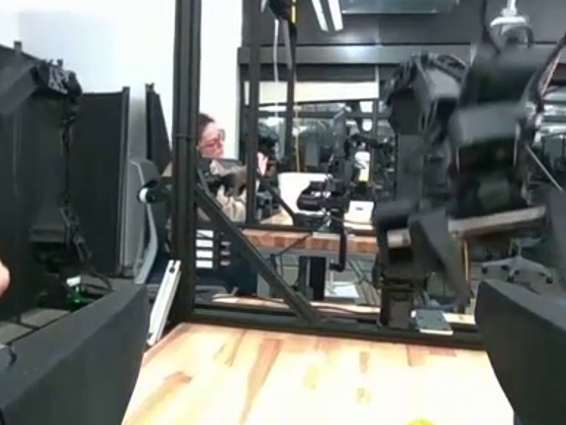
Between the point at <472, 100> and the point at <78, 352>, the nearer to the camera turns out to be the point at <78, 352>.
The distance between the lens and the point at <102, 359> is 0.084 metres.
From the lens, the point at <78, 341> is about 0.077 metres away.
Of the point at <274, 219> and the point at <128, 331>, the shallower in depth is the point at <128, 331>.
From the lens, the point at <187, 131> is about 0.780 metres away.
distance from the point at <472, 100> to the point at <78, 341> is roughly 0.381 metres
